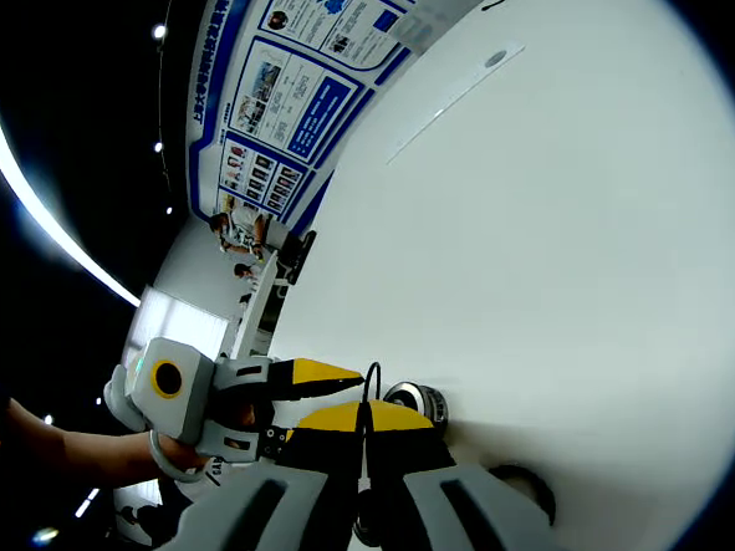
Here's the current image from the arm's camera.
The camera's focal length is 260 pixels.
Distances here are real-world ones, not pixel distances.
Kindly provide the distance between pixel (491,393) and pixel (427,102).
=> 17.5 inches
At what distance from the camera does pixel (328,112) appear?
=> 80.9 inches
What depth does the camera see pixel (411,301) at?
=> 8.0 inches
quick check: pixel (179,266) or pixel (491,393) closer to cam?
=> pixel (491,393)
